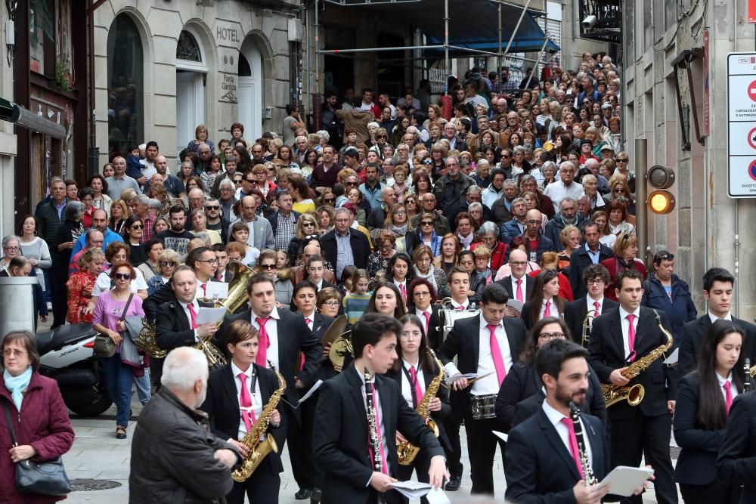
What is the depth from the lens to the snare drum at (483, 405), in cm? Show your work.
Edge pixels: (470, 400), (496, 400)
Real size parallel to the image plane ≈ 20.0 cm
Size in the image = 496 - 470 = 26 px
Focal length ≈ 2510 px
Distance from the camera = focal length · real size / size in the image = 2510 · 20.0 / 26 = 1930.8 cm
